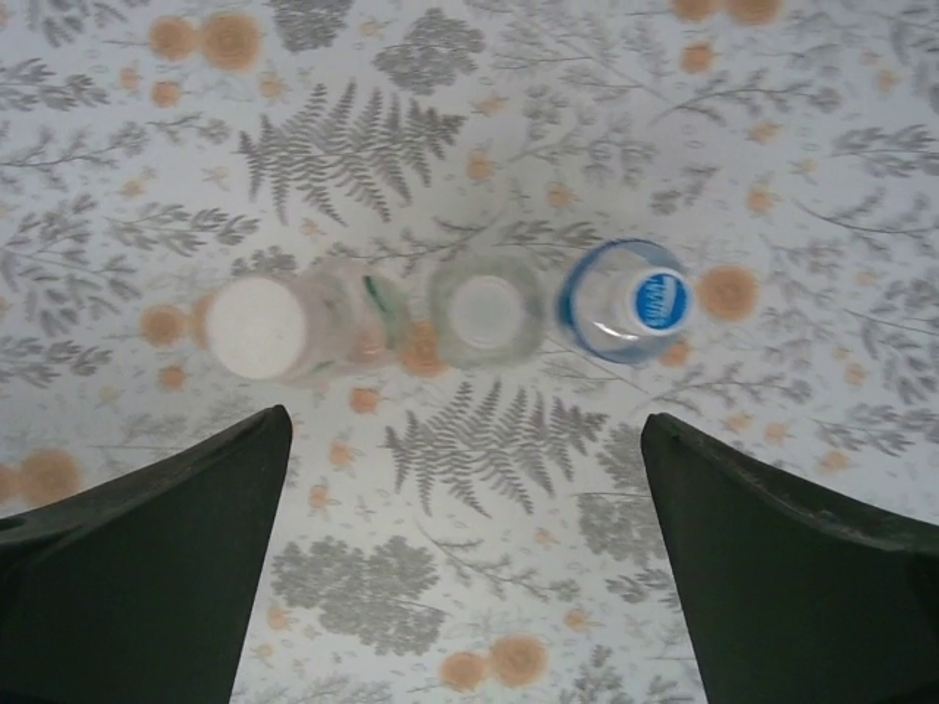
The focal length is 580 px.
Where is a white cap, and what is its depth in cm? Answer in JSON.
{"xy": [261, 326], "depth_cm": 20.5}
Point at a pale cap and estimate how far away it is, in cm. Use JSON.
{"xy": [484, 308], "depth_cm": 24.8}
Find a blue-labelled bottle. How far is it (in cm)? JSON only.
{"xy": [587, 330], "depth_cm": 28.7}
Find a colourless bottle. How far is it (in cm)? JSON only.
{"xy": [316, 330], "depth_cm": 21.5}
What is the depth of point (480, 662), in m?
0.421
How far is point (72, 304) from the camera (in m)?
0.410
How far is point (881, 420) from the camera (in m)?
0.406
